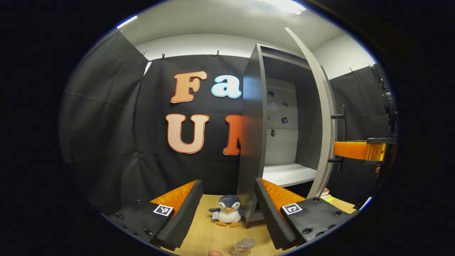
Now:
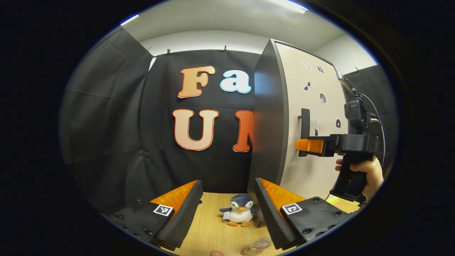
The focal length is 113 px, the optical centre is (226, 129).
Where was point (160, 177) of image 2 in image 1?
[155, 178]
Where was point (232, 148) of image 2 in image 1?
[222, 151]
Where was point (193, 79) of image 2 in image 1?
[185, 84]
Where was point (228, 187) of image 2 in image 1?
[218, 188]
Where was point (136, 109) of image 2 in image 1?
[131, 113]
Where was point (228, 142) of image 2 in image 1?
[218, 146]
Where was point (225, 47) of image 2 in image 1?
[218, 52]
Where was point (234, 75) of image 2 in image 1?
[225, 80]
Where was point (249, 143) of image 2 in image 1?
[238, 146]
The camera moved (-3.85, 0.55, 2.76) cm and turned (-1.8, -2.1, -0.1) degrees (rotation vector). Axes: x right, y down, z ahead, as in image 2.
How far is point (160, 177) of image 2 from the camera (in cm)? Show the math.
In image 1: (155, 178)
Lens distortion: too large to triangulate
Depth ≈ 69.0 cm
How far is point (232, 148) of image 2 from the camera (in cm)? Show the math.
In image 1: (222, 151)
Lens distortion: small
With the camera's turn undone = (222, 151) rotated by (1.8, 2.1, 0.1) degrees = (226, 147)
Shift in x = 226 - 232 = -6 px, too small to triangulate
Depth ≈ 70.4 cm
